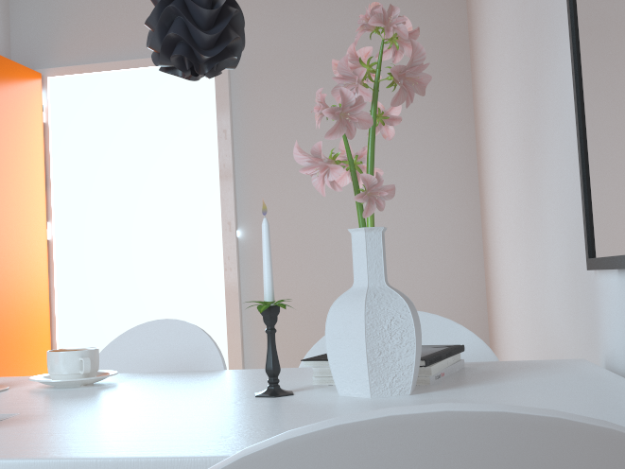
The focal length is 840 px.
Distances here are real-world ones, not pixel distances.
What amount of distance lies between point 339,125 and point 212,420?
44cm

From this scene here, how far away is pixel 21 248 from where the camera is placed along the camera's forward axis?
3752 millimetres

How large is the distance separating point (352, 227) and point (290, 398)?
270 cm

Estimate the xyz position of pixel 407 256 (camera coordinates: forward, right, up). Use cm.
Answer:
(385, 43, -10)

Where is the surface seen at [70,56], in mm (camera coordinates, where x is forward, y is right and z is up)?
(4084, -1202, 886)

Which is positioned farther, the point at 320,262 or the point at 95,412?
the point at 320,262

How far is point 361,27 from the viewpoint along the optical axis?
1238 mm

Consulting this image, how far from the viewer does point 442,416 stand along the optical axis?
1.44 ft

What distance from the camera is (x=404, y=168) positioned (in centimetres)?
387

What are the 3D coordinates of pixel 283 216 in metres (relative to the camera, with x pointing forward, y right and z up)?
(3.92, -0.14, 0.09)

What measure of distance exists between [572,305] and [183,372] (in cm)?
82

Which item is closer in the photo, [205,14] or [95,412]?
[95,412]

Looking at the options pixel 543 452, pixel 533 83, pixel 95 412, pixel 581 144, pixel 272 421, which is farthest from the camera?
pixel 533 83

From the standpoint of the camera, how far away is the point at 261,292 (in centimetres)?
392

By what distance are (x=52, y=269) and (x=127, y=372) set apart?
90.6 inches

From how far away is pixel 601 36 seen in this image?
1368 millimetres

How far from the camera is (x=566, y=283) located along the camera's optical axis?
1.86 m

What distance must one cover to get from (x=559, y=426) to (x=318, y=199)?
348cm

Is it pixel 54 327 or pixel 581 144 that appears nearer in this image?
pixel 581 144

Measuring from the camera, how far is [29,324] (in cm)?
378

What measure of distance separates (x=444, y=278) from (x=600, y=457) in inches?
134

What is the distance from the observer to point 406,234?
152 inches

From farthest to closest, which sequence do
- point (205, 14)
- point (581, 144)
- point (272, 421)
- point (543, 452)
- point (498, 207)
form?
1. point (498, 207)
2. point (581, 144)
3. point (205, 14)
4. point (272, 421)
5. point (543, 452)
